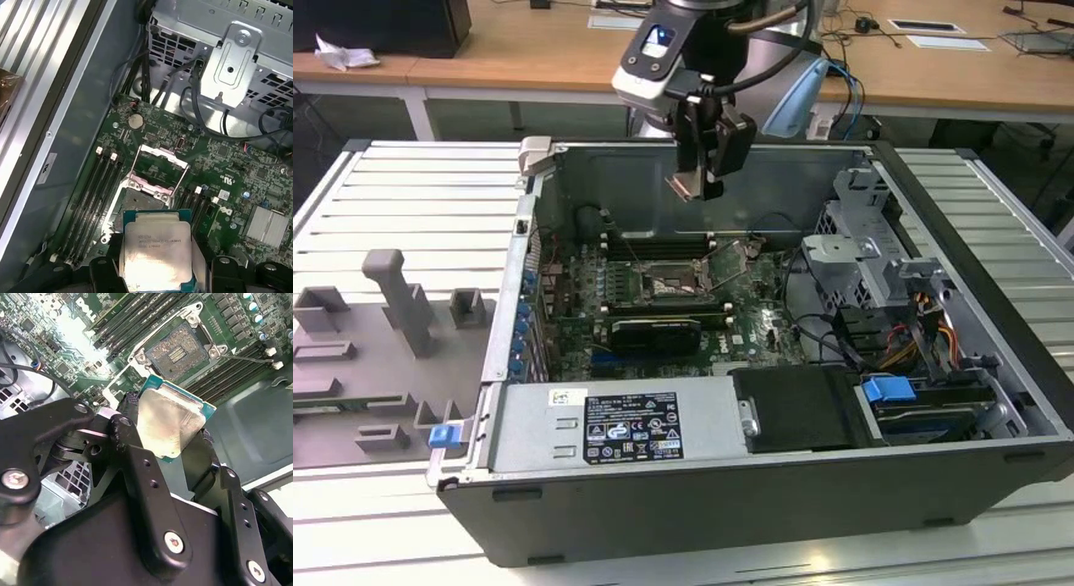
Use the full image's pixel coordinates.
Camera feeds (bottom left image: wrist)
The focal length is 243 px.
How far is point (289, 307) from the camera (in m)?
0.256
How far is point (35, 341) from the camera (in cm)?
28.1
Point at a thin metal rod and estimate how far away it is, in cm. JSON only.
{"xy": [252, 359], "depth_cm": 28.5}
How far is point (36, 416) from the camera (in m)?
0.085
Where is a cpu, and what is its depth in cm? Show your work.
Location: (168, 423)
Edges: (138, 404), (194, 436)
Span in the image = √((194 - 138)² + (436 - 404)²) = 64 px
Physical span ≈ 4.1 cm
Distance from the camera = focal length × physical span / span in the image = 243 × 4.1 / 64 = 15.6 cm
